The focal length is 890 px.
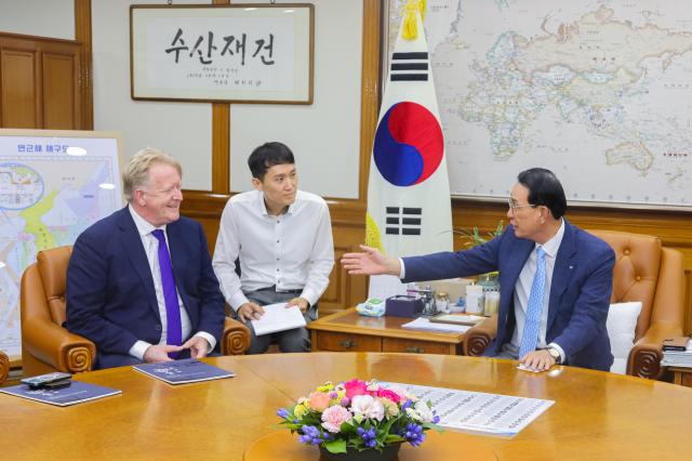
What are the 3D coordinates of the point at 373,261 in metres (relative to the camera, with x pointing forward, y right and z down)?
(3.41, 0.11, 0.12)

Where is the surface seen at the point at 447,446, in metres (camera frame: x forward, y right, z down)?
(1.94, 0.22, 0.47)

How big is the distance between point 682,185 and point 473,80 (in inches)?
51.2

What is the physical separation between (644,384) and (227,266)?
2.22 metres

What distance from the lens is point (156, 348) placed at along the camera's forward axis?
126 inches

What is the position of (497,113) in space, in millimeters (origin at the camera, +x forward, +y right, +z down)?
(5117, 875, -676)

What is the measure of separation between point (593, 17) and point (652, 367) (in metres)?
2.23

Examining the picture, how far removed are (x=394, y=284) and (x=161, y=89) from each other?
219 cm

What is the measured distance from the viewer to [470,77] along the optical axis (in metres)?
5.15

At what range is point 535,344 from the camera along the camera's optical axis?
329 centimetres

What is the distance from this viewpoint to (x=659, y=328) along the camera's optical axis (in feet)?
12.7

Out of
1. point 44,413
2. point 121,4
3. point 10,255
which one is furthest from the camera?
point 121,4

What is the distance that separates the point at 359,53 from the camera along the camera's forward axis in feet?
17.9

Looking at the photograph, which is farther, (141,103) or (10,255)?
(141,103)

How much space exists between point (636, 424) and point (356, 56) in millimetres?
3692

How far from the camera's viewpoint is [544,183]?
3.27m

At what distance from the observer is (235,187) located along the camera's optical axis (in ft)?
19.0

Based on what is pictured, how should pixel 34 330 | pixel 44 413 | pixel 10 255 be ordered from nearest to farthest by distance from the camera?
pixel 44 413 → pixel 34 330 → pixel 10 255

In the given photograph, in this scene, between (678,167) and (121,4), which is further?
(121,4)

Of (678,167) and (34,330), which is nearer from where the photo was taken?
(34,330)

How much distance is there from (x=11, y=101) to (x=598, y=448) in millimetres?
4544

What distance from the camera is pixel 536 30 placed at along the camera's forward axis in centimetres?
501

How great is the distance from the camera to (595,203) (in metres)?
4.98
